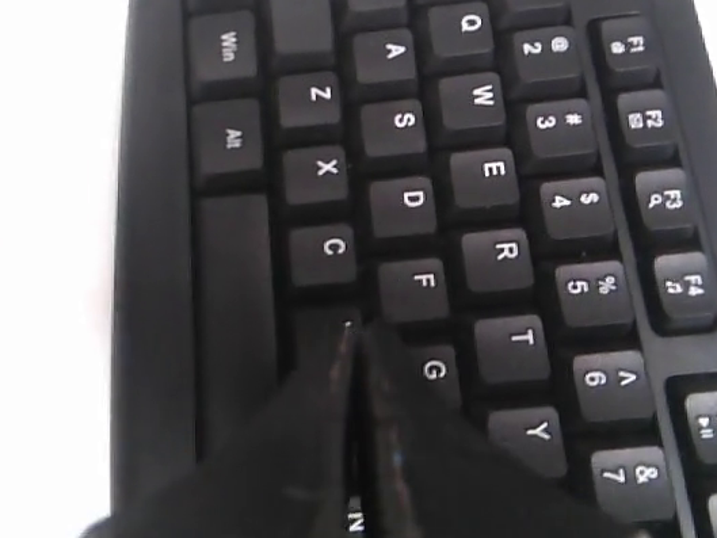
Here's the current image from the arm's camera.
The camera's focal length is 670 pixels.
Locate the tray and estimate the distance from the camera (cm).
I can't see the tray here.

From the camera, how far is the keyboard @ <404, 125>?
Looks like 15.4cm.

